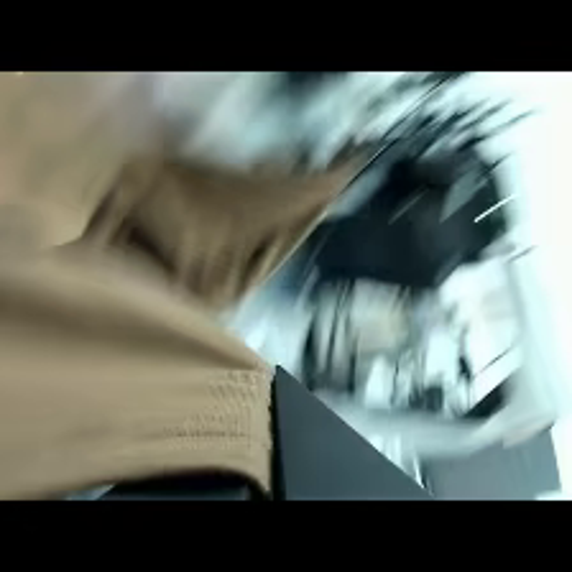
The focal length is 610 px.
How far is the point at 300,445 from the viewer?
11.7 cm

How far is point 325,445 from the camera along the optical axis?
0.12 metres
